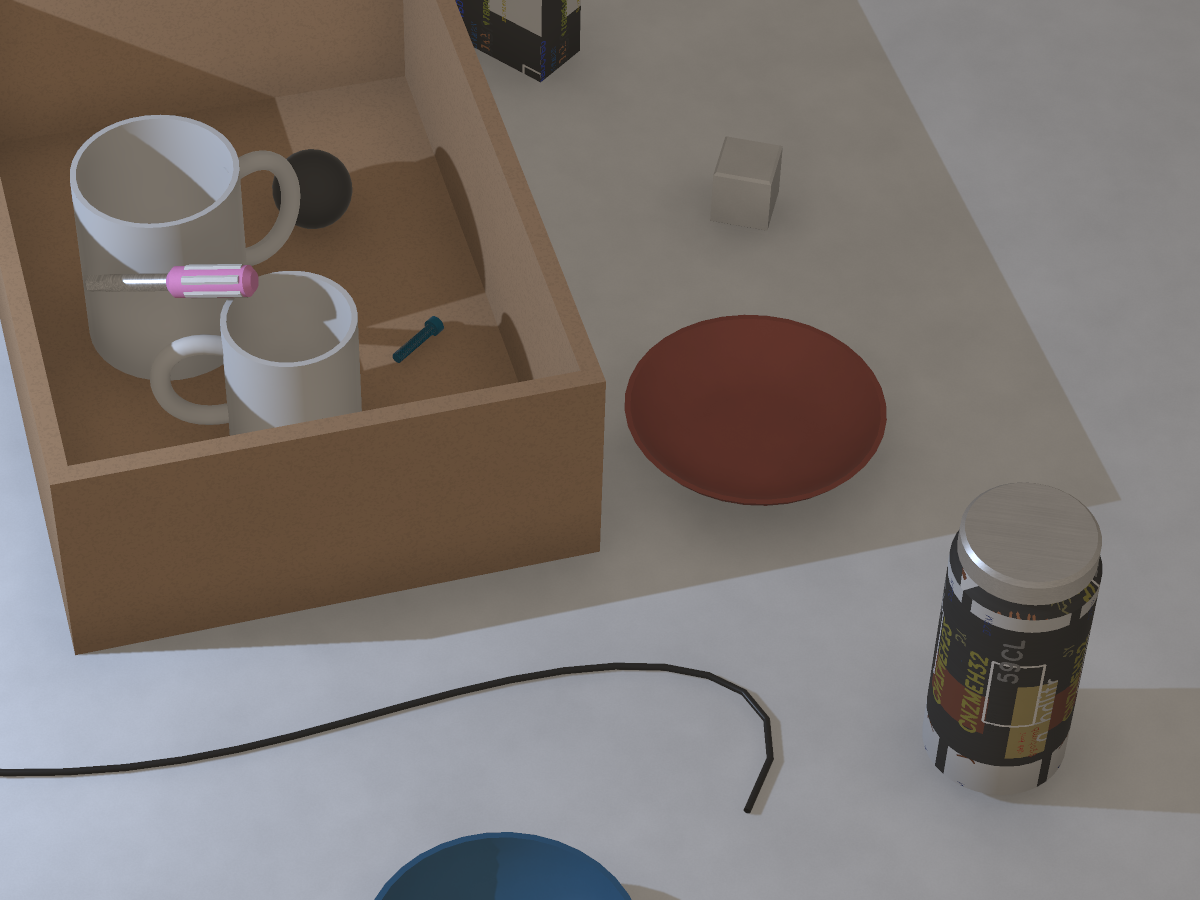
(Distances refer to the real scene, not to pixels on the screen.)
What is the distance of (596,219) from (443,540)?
0.27 metres

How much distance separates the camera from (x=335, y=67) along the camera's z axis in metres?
1.81

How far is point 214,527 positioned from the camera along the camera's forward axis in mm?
1501

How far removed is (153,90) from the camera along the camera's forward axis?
1786 mm

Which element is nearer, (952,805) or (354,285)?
(952,805)

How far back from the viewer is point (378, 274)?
171.8 centimetres

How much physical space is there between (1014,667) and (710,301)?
0.36m

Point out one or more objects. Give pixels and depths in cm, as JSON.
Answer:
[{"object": "mug", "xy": [274, 333], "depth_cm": 162.1}, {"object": "ball", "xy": [318, 188], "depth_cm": 171.0}]

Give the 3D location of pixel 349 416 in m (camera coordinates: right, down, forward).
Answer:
(-0.115, -0.015, 1.484)

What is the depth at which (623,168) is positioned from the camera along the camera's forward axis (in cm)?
178.4

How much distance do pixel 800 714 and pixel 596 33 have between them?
19.99 inches

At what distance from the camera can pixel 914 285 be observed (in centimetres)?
172.6

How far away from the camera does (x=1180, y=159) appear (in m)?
1.80

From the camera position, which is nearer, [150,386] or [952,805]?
[952,805]

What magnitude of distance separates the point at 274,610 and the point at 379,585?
0.05 meters

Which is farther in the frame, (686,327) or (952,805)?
(686,327)

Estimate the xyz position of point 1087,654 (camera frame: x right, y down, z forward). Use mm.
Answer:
(235, 98, 1554)

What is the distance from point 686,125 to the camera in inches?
71.27
